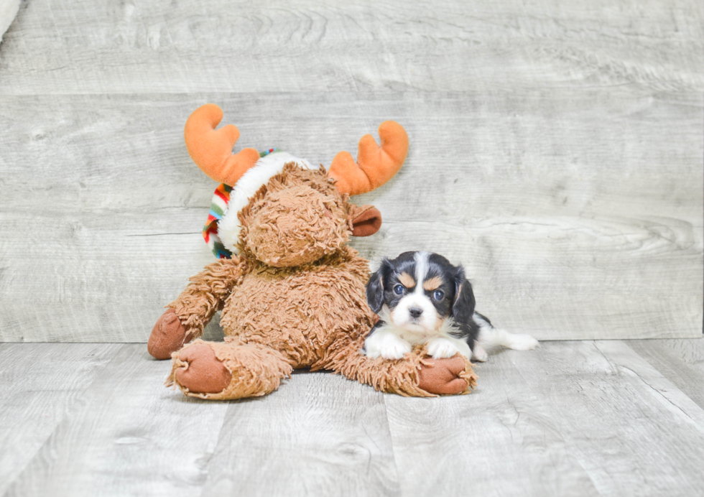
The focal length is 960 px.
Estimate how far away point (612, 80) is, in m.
1.257
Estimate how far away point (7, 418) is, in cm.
100.2
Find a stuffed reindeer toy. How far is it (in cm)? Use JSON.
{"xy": [289, 273], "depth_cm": 115.2}
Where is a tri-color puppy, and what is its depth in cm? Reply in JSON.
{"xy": [430, 311], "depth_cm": 105.8}
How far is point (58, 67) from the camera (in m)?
1.221
